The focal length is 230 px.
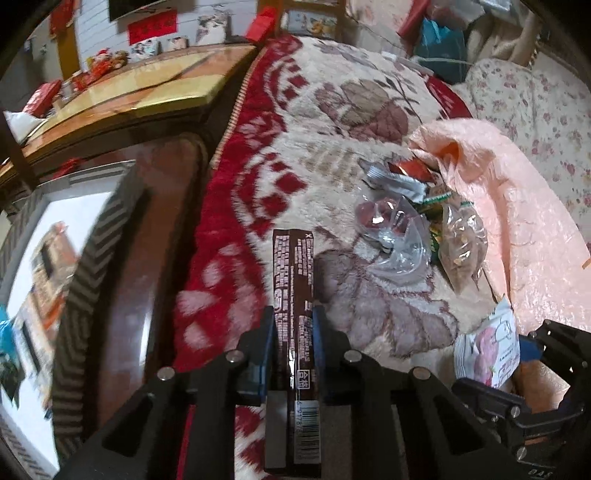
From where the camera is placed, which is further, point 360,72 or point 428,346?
point 360,72

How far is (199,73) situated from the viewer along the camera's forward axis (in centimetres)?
40.3

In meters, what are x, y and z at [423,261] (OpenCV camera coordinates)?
(0.105, 0.005, 0.160)

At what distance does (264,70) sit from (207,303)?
38.8 cm

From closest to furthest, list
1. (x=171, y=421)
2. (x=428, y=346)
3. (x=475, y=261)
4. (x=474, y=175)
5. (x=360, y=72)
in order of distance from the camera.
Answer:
(x=171, y=421) < (x=428, y=346) < (x=475, y=261) < (x=474, y=175) < (x=360, y=72)

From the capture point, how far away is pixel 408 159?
0.932 feet

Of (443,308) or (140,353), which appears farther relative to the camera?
(443,308)

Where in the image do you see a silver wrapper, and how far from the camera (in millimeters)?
(395, 181), 170 millimeters

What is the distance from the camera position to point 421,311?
15.7 cm

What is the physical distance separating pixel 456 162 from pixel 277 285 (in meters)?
0.323

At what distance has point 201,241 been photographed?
19.2cm

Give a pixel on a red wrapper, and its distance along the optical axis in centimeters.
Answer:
(413, 168), 24.9 centimeters

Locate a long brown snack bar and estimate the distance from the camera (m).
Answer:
(293, 280), 0.125 m

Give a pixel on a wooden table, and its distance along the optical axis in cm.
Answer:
(147, 85), 37.4 cm

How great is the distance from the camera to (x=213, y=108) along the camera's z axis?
14.58 inches

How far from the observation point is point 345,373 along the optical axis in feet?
0.238

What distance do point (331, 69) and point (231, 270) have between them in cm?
37.9

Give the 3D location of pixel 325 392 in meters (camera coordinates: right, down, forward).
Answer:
(0.011, 0.047, 0.067)

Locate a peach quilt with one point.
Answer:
(517,221)

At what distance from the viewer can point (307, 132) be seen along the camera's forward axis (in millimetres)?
297

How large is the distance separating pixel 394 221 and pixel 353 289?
6.4 cm

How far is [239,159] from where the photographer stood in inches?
9.83
